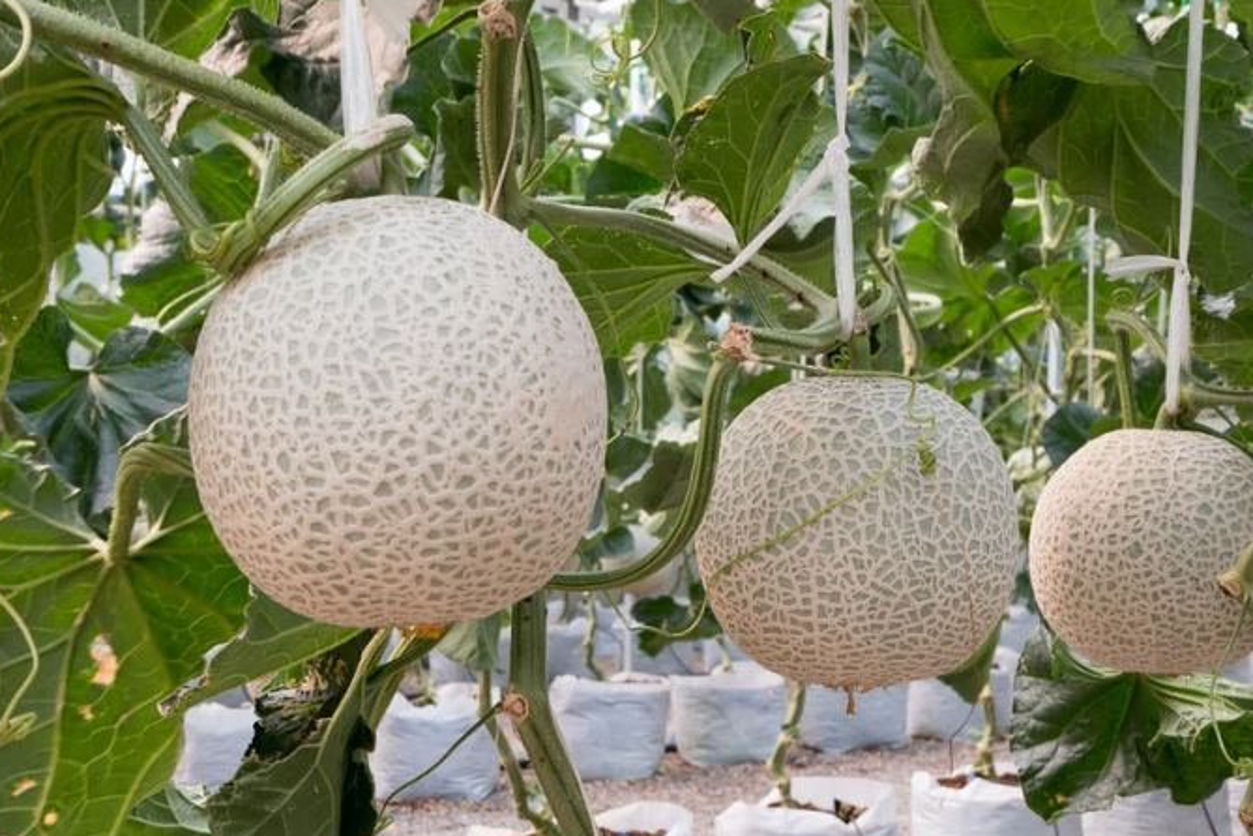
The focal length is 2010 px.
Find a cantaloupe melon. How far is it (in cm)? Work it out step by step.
Pixel: (398, 413)
Endpoints: (394, 625), (401, 197)
Apparent size = sqrt((401 - 394)^2 + (625 - 197)^2) = 428 px
Actual size ≈ 14.9 cm
Distance from the camera = focal length * actual size / apparent size = 2010 * 14.9 / 428 = 70.0 cm
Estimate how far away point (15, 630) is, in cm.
88.7
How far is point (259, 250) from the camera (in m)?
0.72
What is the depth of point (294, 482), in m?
0.70
